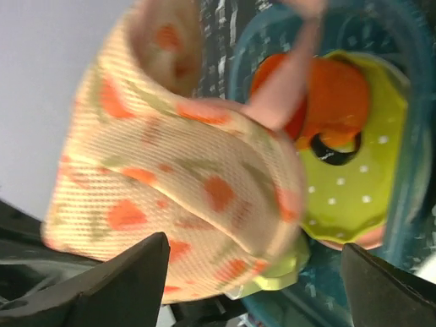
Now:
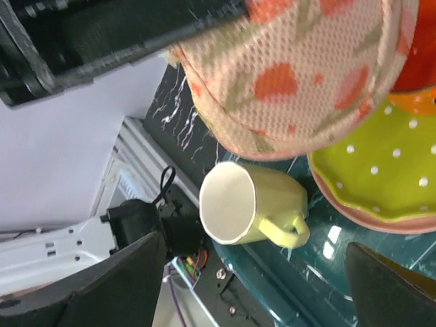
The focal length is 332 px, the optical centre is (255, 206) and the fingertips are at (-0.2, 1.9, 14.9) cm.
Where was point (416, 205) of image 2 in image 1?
[365, 222]
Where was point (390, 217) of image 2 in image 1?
[348, 238]
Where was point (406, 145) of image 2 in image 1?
[344, 173]
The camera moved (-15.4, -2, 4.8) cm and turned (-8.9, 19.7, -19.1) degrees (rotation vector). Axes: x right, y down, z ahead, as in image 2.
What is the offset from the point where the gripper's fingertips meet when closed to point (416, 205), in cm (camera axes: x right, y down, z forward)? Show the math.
In image 1: (365, 222)
Lens distortion: small
With the camera's turn undone = (365, 222) rotated by (8.9, -19.7, 19.1) degrees = (247, 186)
Disparity in x = 247 − 416 = -169 px
Pixels from centre = 247 − 255 = -8 px
Depth = (focal length × move right − pixels from centre × move ahead) / disparity = (332 × (-15.4) − (-8) × 4.8) / (-169) = (-5112.8 − (-38.4)) / (-169) = -5074.4 / (-169) = 30.0 cm
Right of the camera ≈ 14.7 cm
Down from the camera ≈ -0.1 cm
From the fingertips = (right, down, depth) − fingertips = (14.7, -0.1, 30.0) − (-0.2, 1.9, 14.9) = (14.9, -2.0, 15.1) cm
If I closed now, would that point be between the fingertips? no
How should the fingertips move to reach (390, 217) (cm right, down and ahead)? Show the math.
In image 1: (348, 238)
Lens distortion: small
With the camera's turn undone = (348, 238) rotated by (8.9, -19.7, 19.1) degrees = (227, 196)
Disparity in x = 227 − 390 = -163 px
Pixels from centre = 227 − 255 = -28 px
Depth = (focal length × move right − pixels from centre × move ahead) / disparity = (332 × (-15.4) − (-28) × 4.8) / (-163) = (-5112.8 − (-134.4)) / (-163) = -4978.4 / (-163) = 30.5 cm
Right of the camera ≈ 12.6 cm
Down from the camera ≈ 1.0 cm
From the fingertips = (right, down, depth) − fingertips = (12.6, 1.0, 30.5) − (-0.2, 1.9, 14.9) = (12.8, -0.9, 15.6) cm
If I closed now, would that point be between the fingertips? no
